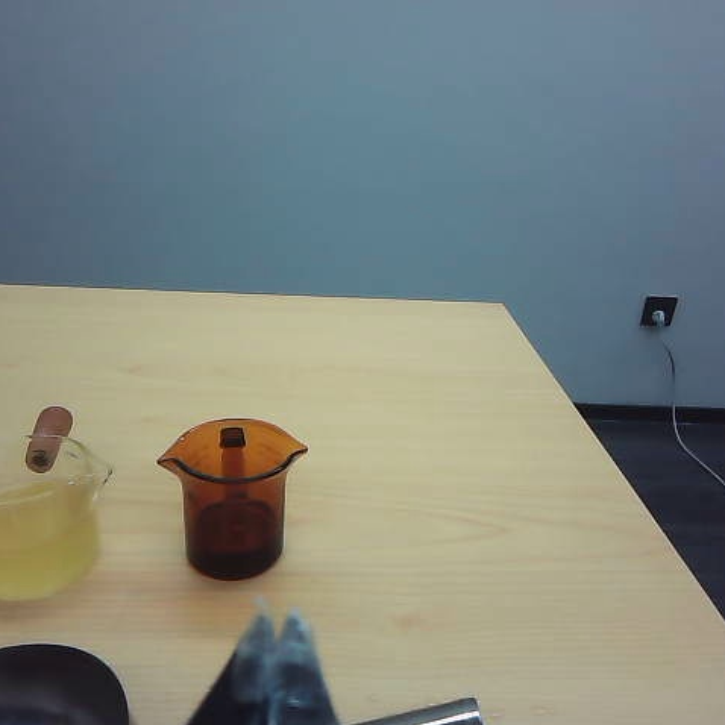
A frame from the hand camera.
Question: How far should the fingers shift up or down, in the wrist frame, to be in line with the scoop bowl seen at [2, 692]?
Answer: 13.1 centimetres down

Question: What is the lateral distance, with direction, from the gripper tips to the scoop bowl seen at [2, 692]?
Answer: 10.5 centimetres left

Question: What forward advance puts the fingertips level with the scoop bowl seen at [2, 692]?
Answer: 7.3 centimetres

